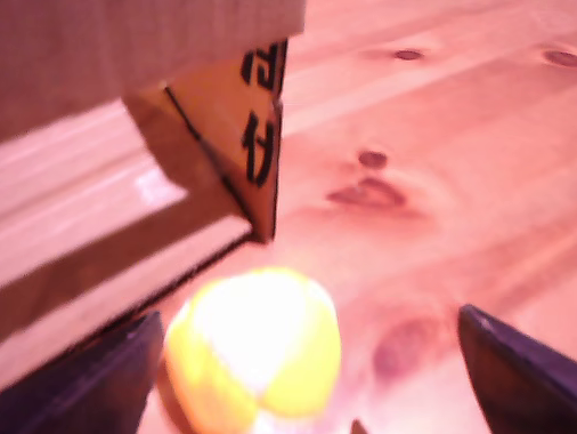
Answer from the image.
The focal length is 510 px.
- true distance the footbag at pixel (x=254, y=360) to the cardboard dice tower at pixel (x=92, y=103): 8.1cm
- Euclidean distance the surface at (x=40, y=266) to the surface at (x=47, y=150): 5.1cm
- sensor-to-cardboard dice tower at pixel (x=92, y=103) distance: 12.6cm
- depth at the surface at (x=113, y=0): 11.4cm
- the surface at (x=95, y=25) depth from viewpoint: 11.5cm
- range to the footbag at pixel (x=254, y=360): 14.5cm
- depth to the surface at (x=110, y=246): 20.3cm
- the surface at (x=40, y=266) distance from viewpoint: 19.1cm
